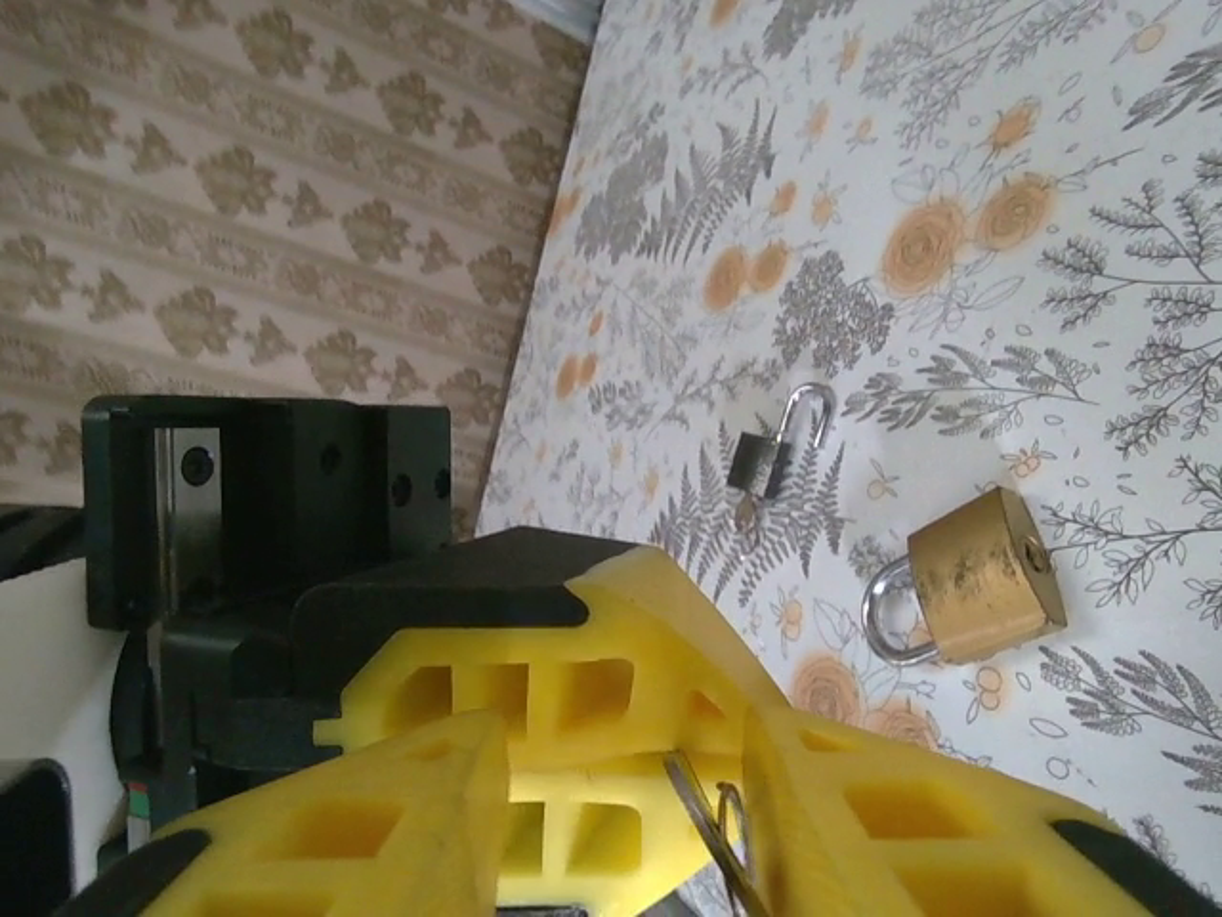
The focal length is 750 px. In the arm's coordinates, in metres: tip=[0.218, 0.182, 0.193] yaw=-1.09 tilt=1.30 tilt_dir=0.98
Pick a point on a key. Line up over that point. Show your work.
Key: at (703, 826)
Where the gripper would land: (690, 749)
Gap right in the image ≈ -0.003 m
Gap up in the image ≈ -0.008 m
Image right, in the arm's axes = (cos(yaw), sin(yaw)) = (cos(-1.09), sin(-1.09)) = (0.462, -0.887)
Image up, in the arm's axes = (-sin(yaw), cos(yaw)) = (0.887, 0.462)
Move = gap right * image right + gap up * image up = -0.003 * (0.462, -0.887) + (-0.008) * (0.887, 0.462) = (-0.008, -0.001) m
Target = tip + move = (0.218, 0.182) + (-0.008, -0.001) = (0.210, 0.181) m
Length of the move = sqrt((-0.008)^2 + (-0.001)^2) = 0.008 m
Lined up to begin with (within 0.02 m)? 0.008 < 0.02, so yes
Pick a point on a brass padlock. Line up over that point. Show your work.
Brass padlock: at (978, 574)
Where the gripper would land: (690, 749)
Gap right in the image ≈ -0.046 m (as if seen from straight overhead; perspective puts the point's pixel right of the landing spot)
Gap up in the image ≈ 0.074 m
Image right, in the arm's axes = (cos(yaw), sin(yaw)) = (cos(-1.09), sin(-1.09)) = (0.462, -0.887)
Image up, in the arm's axes = (-sin(yaw), cos(yaw)) = (0.887, 0.462)
Move = gap right * image right + gap up * image up = -0.046 * (0.462, -0.887) + 0.074 * (0.887, 0.462) = (0.044, 0.075) m
Target = tip + move = (0.218, 0.182) + (0.044, 0.075) = (0.262, 0.257) m
Length of the move = sqrt(0.044^2 + 0.075^2) = 0.087 m
Lined up to begin with (within 0.02 m)? 0.087 >= 0.02, so no
